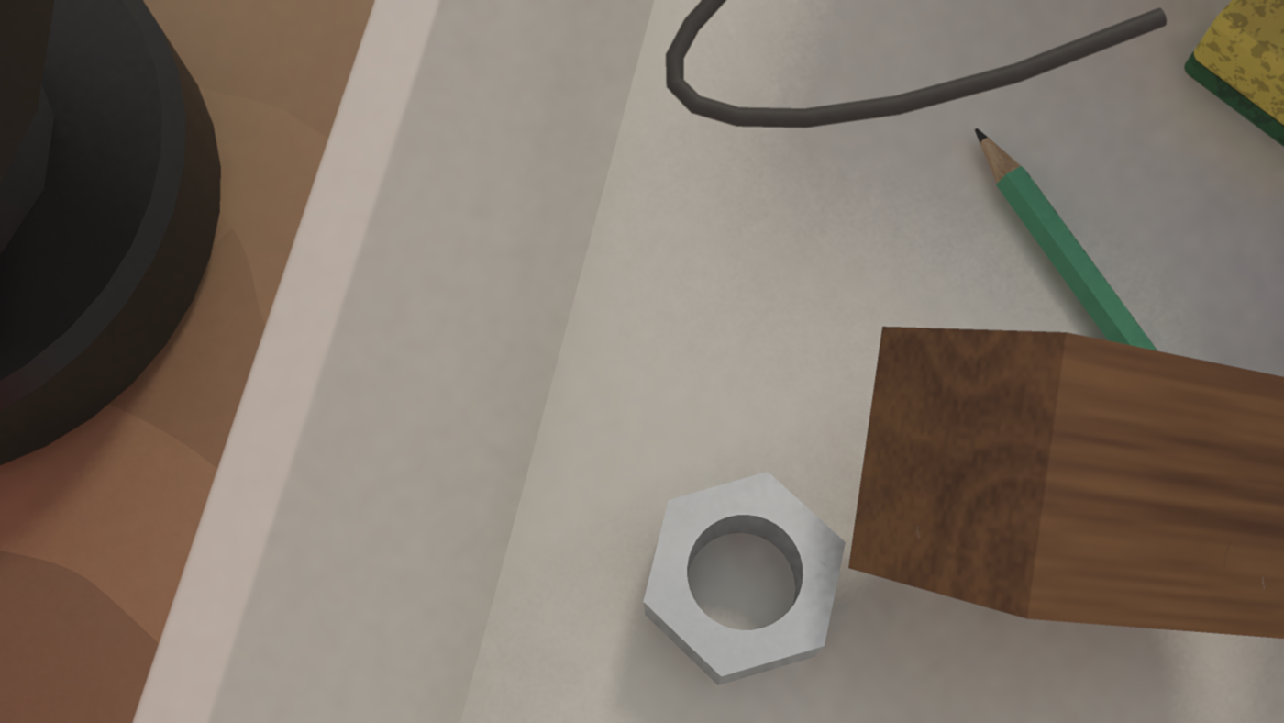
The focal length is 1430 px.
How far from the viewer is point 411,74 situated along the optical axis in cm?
17.3

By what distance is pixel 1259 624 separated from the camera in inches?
10.45

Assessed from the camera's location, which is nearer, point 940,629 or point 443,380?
point 443,380

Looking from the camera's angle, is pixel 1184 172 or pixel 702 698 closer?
pixel 702 698

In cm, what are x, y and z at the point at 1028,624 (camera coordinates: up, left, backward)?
(-5.8, -8.5, -31.6)

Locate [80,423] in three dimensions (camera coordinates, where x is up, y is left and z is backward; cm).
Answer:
(-1.4, 13.0, -33.2)

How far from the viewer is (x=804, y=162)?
0.351 m

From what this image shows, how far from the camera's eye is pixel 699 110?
0.242 metres

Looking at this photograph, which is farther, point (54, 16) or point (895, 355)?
point (54, 16)

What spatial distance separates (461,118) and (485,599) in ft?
0.458

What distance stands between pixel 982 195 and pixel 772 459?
84 mm

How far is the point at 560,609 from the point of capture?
319 millimetres

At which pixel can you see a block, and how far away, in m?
[1075, 481], 0.242 m

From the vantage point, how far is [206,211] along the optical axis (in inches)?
13.40

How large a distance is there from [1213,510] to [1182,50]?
149 mm

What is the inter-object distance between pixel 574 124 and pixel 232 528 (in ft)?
0.500

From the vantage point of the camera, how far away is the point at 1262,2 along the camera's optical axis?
335mm

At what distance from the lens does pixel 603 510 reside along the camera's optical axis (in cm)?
32.6
